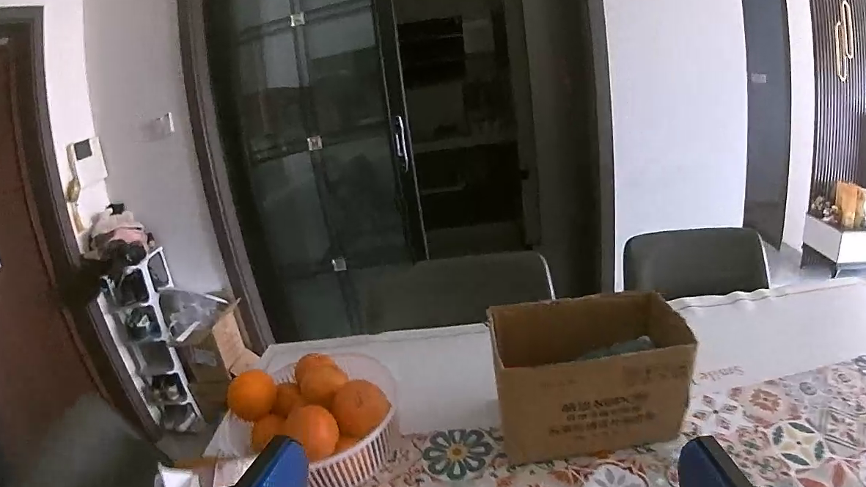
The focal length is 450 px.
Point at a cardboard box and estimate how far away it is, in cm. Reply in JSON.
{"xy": [561, 407], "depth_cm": 50.2}
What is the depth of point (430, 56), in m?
2.987
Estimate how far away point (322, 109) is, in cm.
150.3
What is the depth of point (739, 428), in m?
0.544
